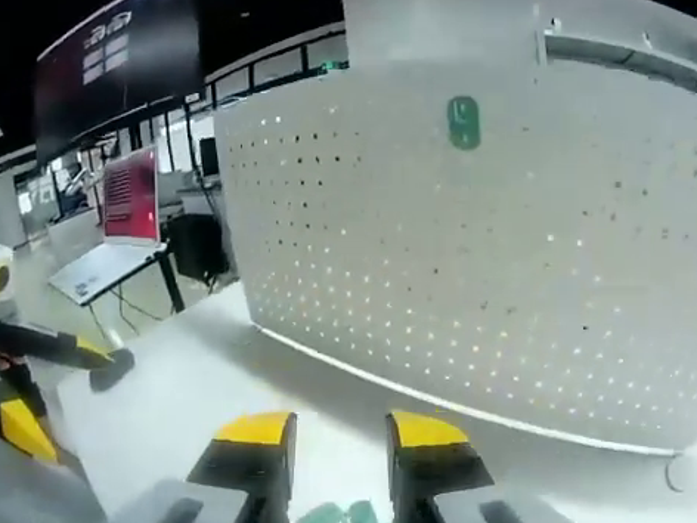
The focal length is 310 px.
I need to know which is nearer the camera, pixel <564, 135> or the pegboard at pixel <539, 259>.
pixel <564, 135>
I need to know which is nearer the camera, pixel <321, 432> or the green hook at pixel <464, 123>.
the green hook at pixel <464, 123>
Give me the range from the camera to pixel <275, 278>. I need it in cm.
43.4 centimetres
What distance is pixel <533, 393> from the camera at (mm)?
266 millimetres
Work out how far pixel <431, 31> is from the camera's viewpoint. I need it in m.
2.102 metres
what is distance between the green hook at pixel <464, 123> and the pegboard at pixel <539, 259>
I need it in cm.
12.7 centimetres
